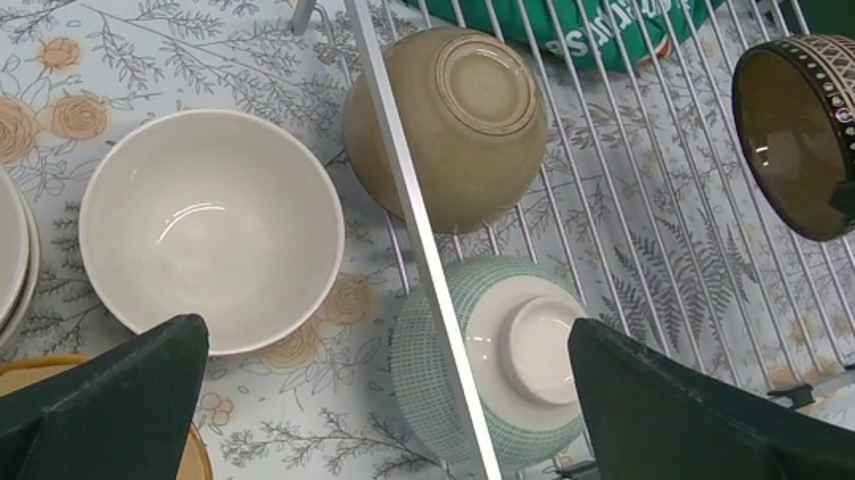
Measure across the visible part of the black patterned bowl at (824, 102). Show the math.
Actual size ≈ 10.6 cm
Opposite edges: (823, 35), (823, 240)
Size in pixels = 240 - 35 = 205 px
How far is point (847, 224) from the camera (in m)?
0.315
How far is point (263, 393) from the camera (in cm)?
32.7
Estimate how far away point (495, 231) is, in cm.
40.0
